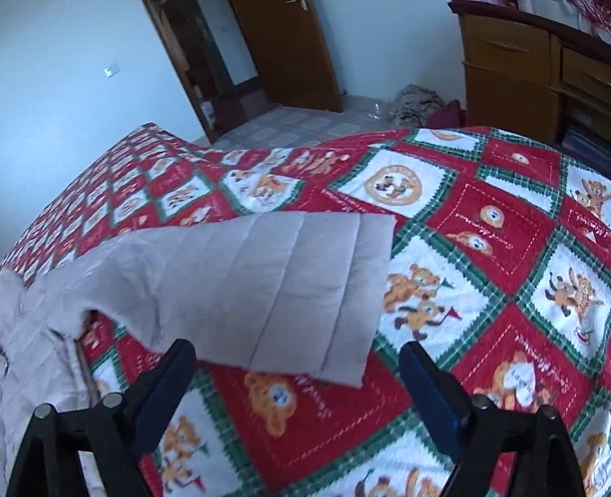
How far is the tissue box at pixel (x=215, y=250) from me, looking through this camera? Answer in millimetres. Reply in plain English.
This image doesn't seem to have a tissue box in it.
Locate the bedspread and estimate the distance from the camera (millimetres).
(x=506, y=275), 165 mm
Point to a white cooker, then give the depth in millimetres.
I don't see the white cooker anywhere in the frame.
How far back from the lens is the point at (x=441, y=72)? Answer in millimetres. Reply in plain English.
The point at (x=441, y=72) sits about 1145 mm away.
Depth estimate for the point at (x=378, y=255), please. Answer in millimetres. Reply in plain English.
200 mm, roughly.
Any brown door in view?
Yep
